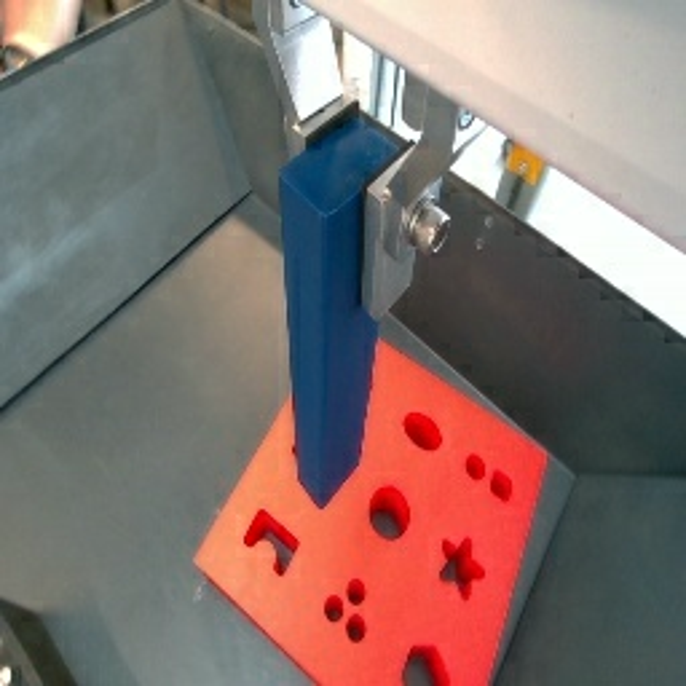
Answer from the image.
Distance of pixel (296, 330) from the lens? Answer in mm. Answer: 155
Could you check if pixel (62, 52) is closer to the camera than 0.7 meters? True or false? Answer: true
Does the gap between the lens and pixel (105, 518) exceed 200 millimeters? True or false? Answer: true
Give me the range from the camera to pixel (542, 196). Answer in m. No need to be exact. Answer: 0.43
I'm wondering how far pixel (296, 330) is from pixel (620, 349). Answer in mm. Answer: 334
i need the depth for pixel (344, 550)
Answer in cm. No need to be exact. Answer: 34
